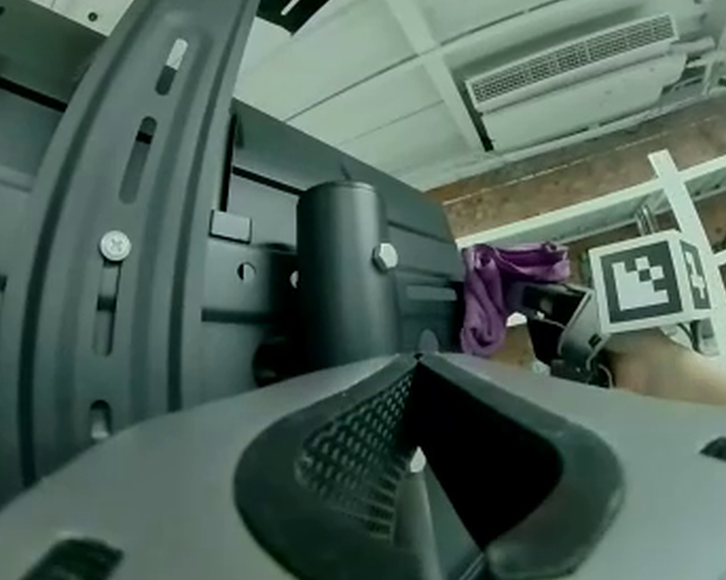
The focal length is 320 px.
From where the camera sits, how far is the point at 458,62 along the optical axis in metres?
1.490

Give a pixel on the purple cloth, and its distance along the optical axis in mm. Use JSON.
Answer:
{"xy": [498, 288], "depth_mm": 295}

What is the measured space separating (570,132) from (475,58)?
88.6cm

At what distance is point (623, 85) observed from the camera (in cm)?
124.6

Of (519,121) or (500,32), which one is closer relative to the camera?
(500,32)

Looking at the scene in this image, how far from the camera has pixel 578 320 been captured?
0.212 metres

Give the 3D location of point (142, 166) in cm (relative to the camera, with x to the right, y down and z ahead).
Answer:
(-9.9, -4.9, 12.3)

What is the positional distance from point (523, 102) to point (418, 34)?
2.599 ft

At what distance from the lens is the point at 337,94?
1.708 metres

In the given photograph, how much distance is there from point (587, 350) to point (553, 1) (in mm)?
1867

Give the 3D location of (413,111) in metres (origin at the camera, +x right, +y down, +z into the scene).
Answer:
(0.324, -1.186, 1.885)

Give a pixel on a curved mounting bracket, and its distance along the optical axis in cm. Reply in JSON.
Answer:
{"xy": [140, 195], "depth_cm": 12.2}

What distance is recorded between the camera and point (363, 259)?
150 millimetres

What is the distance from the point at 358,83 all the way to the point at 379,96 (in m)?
0.182

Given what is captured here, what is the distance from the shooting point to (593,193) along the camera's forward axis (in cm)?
174.0

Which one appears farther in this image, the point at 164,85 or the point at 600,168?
the point at 600,168

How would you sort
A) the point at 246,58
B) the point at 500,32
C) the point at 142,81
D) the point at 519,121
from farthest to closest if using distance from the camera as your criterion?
the point at 519,121 > the point at 246,58 > the point at 500,32 > the point at 142,81

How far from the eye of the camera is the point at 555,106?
58.46 inches

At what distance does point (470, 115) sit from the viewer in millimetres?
1768
